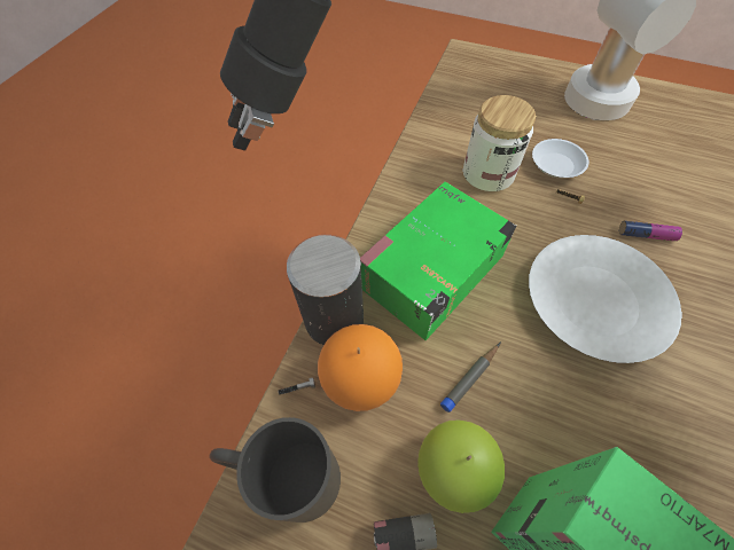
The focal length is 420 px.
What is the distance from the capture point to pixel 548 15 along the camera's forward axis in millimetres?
2201

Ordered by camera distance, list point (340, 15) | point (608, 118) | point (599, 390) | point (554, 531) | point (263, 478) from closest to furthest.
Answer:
1. point (554, 531)
2. point (263, 478)
3. point (599, 390)
4. point (608, 118)
5. point (340, 15)

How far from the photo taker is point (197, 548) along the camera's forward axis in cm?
36.5

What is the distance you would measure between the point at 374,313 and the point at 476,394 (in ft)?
0.456

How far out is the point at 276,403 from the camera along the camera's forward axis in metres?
0.429

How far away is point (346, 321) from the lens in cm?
41.3

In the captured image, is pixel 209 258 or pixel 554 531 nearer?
pixel 554 531

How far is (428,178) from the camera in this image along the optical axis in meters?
0.587

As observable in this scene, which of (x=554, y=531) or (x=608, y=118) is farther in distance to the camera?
(x=608, y=118)

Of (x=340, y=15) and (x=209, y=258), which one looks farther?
(x=340, y=15)

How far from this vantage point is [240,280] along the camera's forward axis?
1.492 m

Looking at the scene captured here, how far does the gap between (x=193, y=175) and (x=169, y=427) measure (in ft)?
3.354

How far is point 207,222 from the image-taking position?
5.347 feet

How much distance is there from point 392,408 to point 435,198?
23.6 centimetres

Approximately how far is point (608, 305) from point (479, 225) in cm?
17.3

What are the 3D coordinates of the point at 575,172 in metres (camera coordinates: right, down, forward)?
(0.285, -0.141, 0.577)

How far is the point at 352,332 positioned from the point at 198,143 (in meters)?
1.760

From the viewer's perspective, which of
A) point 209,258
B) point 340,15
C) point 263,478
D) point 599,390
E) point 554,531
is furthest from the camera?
point 340,15

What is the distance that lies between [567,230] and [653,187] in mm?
151

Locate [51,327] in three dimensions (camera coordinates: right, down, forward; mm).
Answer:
(-1057, 175, 1410)

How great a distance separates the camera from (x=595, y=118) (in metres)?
0.637

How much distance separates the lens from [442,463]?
33.9cm

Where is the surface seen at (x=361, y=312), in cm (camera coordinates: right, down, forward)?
(-0.5, 3.9, 43.9)
